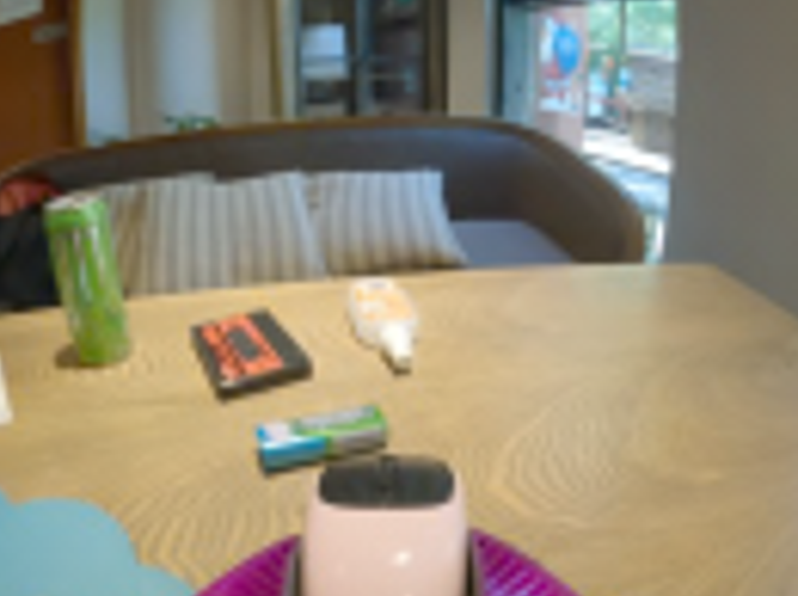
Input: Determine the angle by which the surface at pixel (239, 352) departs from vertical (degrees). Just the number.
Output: 90
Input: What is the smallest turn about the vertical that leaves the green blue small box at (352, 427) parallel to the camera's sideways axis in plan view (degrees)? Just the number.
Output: 22
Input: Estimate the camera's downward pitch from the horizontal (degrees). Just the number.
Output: 24
